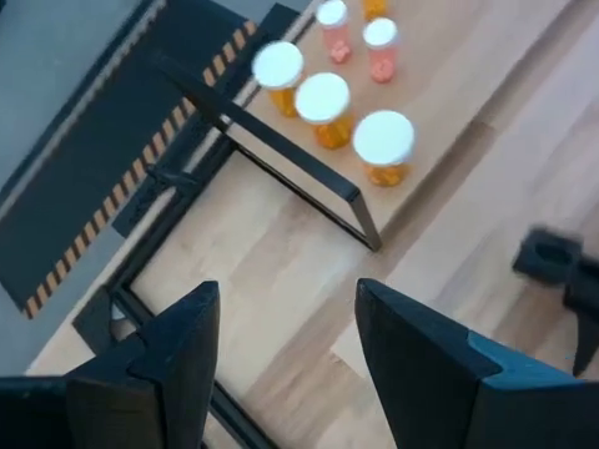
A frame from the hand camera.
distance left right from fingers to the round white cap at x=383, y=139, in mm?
Right 93 mm.
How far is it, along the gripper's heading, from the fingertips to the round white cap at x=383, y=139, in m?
About 0.22 m.
